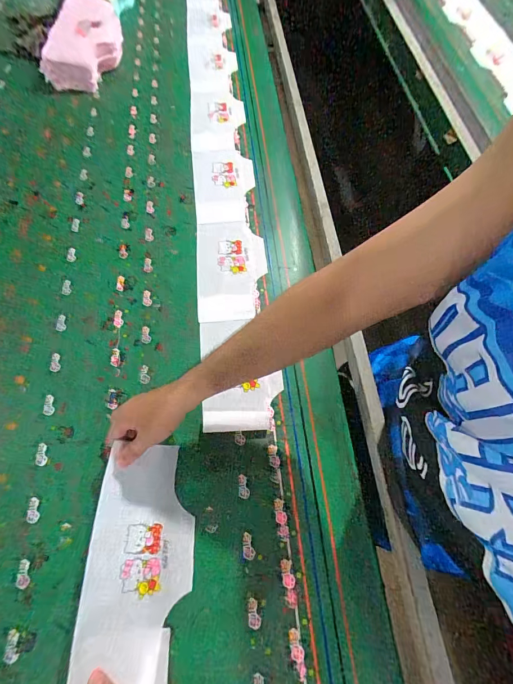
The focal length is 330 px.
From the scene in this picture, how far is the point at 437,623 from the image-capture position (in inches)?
17.17

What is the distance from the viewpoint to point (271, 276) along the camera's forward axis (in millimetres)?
663

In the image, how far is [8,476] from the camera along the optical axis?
1.637 ft

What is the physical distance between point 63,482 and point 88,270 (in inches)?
15.39

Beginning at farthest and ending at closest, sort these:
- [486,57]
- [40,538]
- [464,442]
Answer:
[486,57] → [40,538] → [464,442]

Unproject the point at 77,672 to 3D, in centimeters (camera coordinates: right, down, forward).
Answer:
(-20.2, 37.3, 37.5)

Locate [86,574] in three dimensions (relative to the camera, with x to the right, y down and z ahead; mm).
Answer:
(-211, 290, 414)

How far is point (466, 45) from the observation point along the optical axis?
104.0 centimetres

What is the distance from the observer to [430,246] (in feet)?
0.94

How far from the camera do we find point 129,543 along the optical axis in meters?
0.45

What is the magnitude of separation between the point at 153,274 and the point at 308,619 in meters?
0.61

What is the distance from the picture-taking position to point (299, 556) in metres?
0.46

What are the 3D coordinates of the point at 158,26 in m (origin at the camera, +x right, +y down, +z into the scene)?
(-0.349, -1.130, 1.189)

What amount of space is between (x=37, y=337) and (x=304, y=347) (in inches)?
19.38

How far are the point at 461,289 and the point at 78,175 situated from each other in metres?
0.85

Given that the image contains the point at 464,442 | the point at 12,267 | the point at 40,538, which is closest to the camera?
the point at 464,442

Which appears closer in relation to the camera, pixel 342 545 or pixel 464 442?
pixel 464 442

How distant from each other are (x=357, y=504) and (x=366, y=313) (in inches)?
12.62

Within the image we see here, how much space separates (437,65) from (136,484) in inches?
51.54

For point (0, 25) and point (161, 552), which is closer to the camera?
point (161, 552)

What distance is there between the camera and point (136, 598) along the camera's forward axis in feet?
1.40

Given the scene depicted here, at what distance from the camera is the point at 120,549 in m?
0.44

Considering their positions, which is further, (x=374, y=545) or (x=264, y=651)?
(x=374, y=545)
